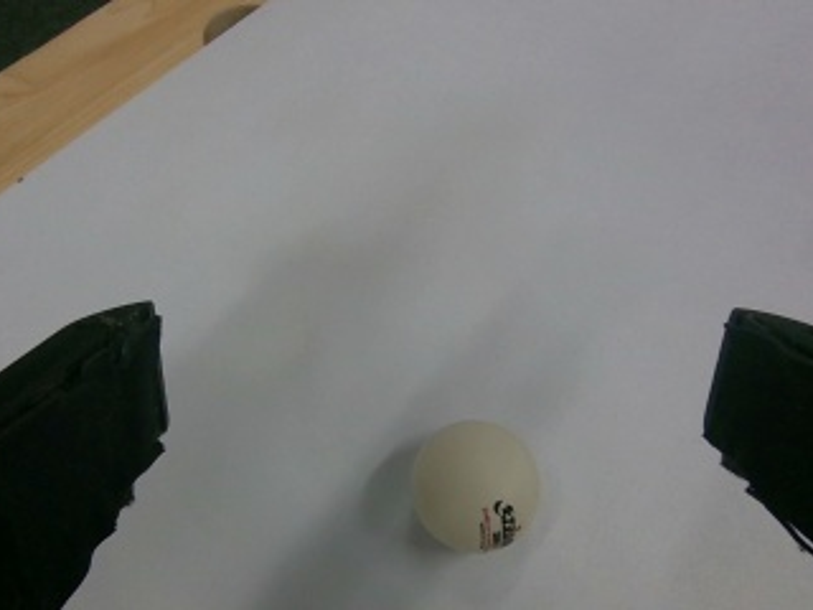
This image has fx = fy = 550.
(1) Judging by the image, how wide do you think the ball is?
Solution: 3.7 cm.
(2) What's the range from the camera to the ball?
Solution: 15.7 cm.
